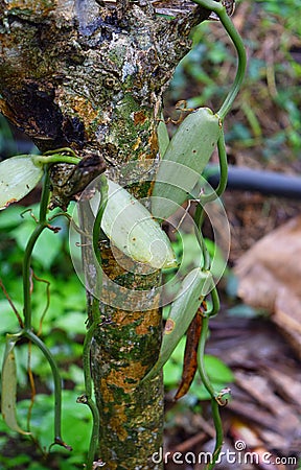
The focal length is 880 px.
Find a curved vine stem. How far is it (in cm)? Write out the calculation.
Location: (28, 307)
Edges: (45, 167), (55, 443)
Size in the image = √((55 − 45)² + (443 − 167)²) = 276 px
Physical size ≈ 32.0 cm
Depth = focal length × physical size ÷ size in the image = 880 × 32.0 ÷ 276 = 102.0 cm
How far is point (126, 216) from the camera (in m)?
0.92
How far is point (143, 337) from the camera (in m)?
1.08
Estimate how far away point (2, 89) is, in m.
0.97
